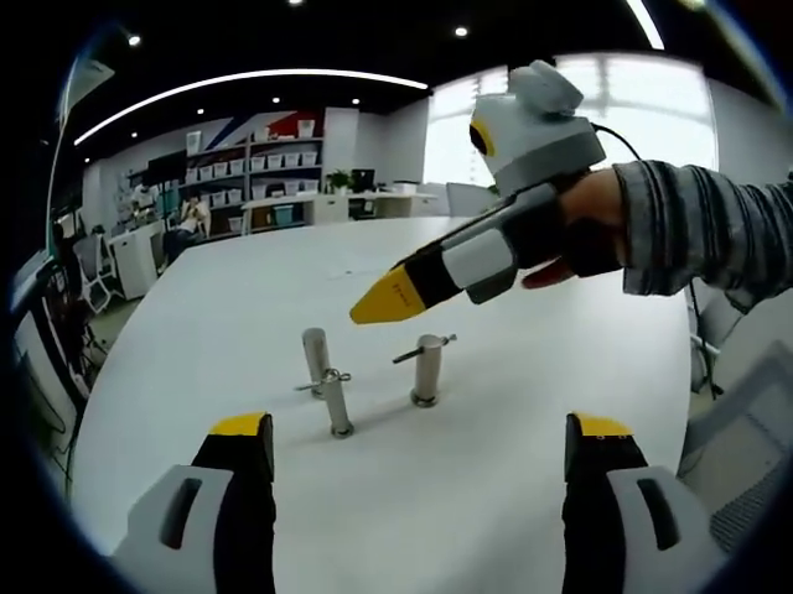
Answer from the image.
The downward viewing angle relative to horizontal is 25°.
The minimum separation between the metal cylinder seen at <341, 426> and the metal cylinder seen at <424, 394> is 6 cm.
